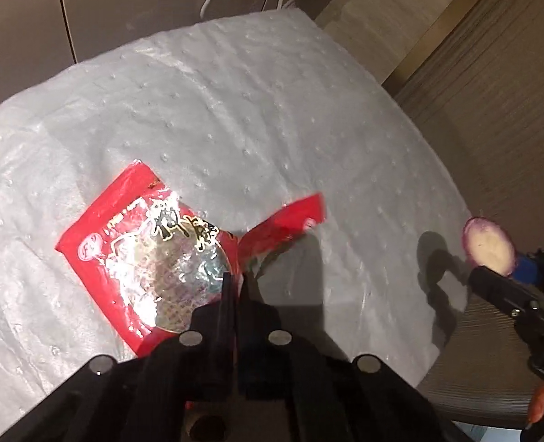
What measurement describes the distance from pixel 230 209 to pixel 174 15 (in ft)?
0.95

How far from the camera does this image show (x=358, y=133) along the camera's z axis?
233mm

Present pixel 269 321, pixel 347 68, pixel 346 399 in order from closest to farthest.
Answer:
pixel 346 399
pixel 269 321
pixel 347 68

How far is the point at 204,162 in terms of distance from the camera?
0.575ft

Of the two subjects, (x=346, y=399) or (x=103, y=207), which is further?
(x=103, y=207)

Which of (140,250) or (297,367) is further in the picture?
(140,250)

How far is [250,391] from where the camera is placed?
2.64 inches

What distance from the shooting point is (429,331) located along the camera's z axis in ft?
0.65

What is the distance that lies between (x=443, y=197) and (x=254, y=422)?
0.26 metres

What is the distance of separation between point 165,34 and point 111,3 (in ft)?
0.31

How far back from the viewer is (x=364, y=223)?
0.670 ft

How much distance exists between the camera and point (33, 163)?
134 millimetres

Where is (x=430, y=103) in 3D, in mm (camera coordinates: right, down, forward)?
(202, -141, 289)

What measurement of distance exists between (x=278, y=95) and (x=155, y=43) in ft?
0.39

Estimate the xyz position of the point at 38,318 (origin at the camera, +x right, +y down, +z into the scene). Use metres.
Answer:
(-0.130, 0.057, 0.112)

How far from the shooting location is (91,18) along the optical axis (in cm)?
19.6

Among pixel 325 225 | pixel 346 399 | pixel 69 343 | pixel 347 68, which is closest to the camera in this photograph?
pixel 346 399

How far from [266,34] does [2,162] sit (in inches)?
10.41

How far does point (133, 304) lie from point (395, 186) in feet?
0.71

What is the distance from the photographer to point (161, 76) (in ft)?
0.61

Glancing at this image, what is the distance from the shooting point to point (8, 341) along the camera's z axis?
0.10 metres

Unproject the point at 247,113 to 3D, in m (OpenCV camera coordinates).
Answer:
(-0.017, -0.080, 0.199)

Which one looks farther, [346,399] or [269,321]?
[269,321]
